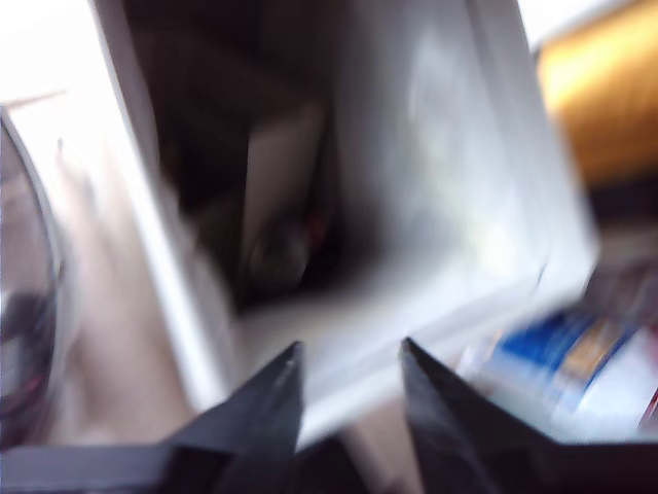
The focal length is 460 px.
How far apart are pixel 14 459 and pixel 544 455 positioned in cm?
6.4

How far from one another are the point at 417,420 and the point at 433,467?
13 millimetres

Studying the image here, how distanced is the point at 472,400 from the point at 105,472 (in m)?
0.07

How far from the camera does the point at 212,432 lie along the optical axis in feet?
0.27

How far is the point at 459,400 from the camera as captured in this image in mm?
93

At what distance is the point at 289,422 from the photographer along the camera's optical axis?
0.11 metres

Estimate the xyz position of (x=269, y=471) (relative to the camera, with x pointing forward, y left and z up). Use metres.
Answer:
(0.096, 0.015, -0.045)

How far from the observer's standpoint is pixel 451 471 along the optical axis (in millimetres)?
90

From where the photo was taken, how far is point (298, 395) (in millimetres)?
119

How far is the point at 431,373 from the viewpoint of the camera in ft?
0.35

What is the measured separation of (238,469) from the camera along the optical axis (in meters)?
0.08

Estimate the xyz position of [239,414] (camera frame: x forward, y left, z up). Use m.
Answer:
(0.090, 0.020, -0.030)

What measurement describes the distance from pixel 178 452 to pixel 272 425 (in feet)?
0.13

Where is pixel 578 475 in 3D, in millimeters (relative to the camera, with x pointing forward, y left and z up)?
(52, -27, -25)

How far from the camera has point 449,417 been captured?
3.50 inches

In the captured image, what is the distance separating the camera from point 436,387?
3.92 inches
